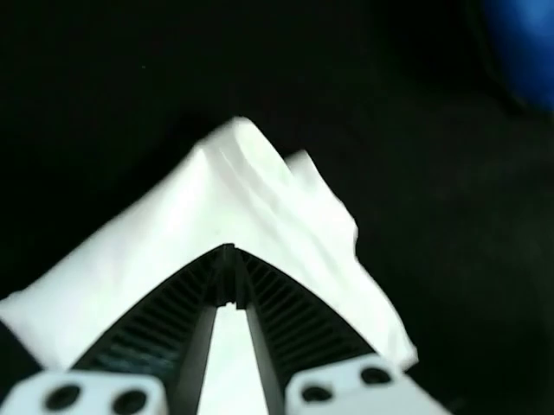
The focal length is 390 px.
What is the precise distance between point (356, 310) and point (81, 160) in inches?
7.52

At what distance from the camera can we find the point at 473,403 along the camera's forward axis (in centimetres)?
20.9

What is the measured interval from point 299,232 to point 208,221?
0.056 metres

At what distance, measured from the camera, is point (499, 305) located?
0.213 m

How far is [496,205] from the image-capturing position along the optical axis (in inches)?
8.66

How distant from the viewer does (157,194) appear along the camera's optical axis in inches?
9.31

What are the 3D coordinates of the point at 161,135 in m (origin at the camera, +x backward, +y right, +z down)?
(-0.245, -0.072, -0.044)

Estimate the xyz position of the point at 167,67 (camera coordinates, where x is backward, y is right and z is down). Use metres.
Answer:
(-0.250, -0.069, -0.088)

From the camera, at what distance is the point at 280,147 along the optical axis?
0.780 ft

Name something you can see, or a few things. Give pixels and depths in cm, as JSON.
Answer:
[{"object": "soft white cloth shirt", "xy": [260, 199], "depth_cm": 23.3}]

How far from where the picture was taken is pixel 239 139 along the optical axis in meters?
0.238

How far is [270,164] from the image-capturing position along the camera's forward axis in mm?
235

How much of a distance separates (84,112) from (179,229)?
99mm

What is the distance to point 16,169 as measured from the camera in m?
0.251

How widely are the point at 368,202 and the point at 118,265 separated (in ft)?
0.496
